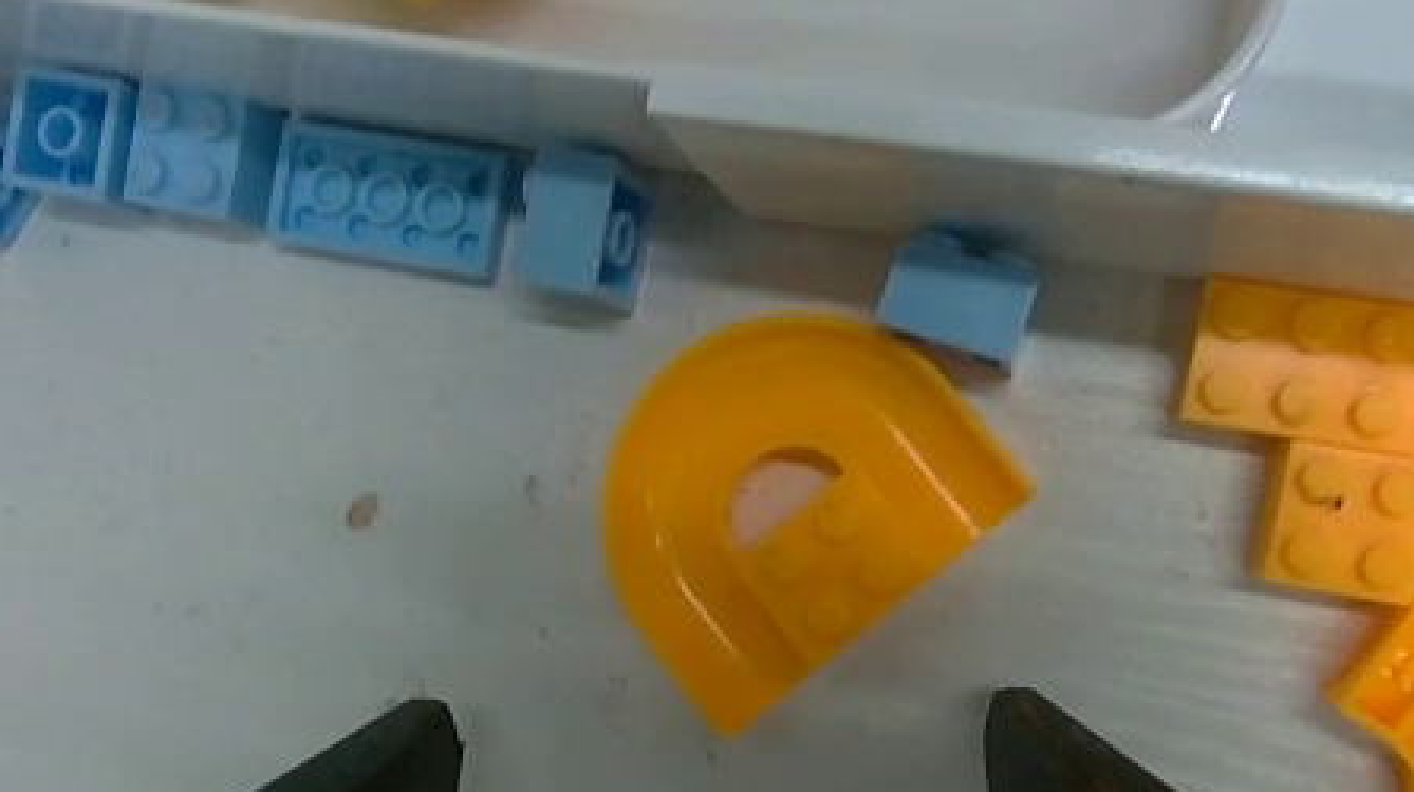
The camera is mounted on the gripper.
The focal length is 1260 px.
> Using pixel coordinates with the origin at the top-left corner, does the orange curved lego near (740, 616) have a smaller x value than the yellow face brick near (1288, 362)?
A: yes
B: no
A
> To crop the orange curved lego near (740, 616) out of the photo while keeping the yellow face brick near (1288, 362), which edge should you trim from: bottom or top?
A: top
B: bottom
B
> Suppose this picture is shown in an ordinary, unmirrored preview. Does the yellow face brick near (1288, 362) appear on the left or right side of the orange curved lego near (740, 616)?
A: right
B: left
A
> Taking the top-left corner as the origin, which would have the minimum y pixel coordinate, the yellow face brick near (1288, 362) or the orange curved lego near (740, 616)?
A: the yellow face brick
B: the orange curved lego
A
